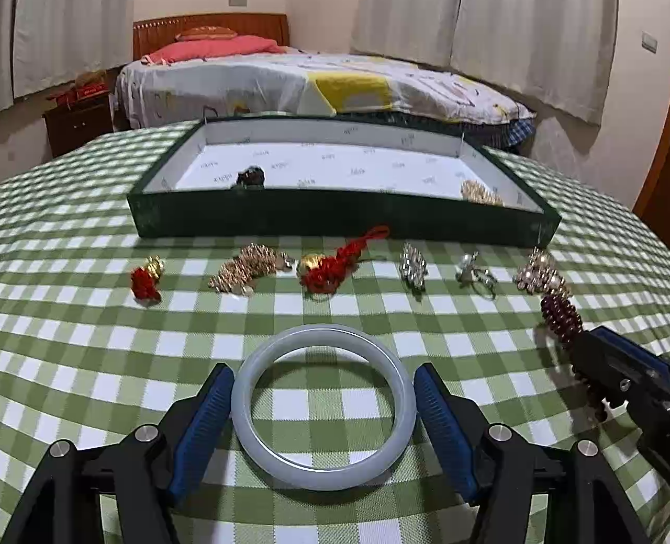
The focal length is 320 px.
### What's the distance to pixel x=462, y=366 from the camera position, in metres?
roughly 0.146 m

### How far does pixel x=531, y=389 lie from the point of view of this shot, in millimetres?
roughly 136 mm

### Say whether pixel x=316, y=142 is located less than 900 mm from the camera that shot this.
yes

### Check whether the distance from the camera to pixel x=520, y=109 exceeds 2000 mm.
no

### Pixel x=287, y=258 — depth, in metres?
roughly 0.196 m

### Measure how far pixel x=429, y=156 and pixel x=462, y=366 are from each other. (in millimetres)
roughly 312 mm

